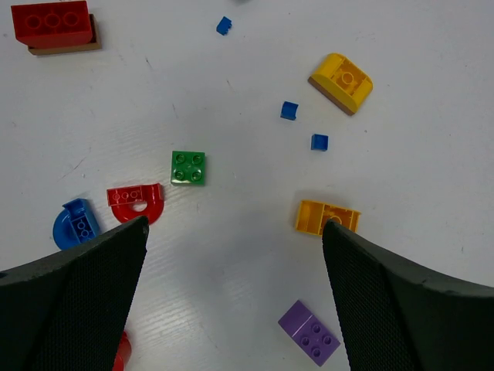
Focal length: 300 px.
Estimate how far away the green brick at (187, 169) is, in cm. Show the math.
Actual size ≈ 3.2 cm
Opposite edges: (187, 184), (189, 151)
Size in pixels = sqrt((189 - 187)^2 + (184 - 151)^2) = 33 px
Depth = focal length * actual size / size in pixels = 300 * 3.2 / 33 = 29.1 cm
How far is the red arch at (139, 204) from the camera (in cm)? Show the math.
Actual size ≈ 4.8 cm
Opposite edges: (111, 207), (164, 202)
Size in pixels = sqrt((164 - 111)^2 + (207 - 202)^2) = 53 px
Depth = focal length * actual size / size in pixels = 300 * 4.8 / 53 = 27.2 cm
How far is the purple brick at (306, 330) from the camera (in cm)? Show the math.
Actual size ≈ 5.9 cm
Opposite edges: (287, 311), (330, 355)
Size in pixels = sqrt((330 - 287)^2 + (355 - 311)^2) = 62 px
Depth = focal length * actual size / size in pixels = 300 * 5.9 / 62 = 28.5 cm
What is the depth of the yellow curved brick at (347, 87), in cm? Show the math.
Actual size ≈ 6.0 cm
Opposite edges: (320, 64), (364, 101)
Size in pixels = sqrt((364 - 320)^2 + (101 - 64)^2) = 57 px
Depth = focal length * actual size / size in pixels = 300 * 6.0 / 57 = 31.6 cm
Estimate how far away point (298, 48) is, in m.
0.339
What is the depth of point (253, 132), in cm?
32.3
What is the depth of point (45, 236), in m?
0.285
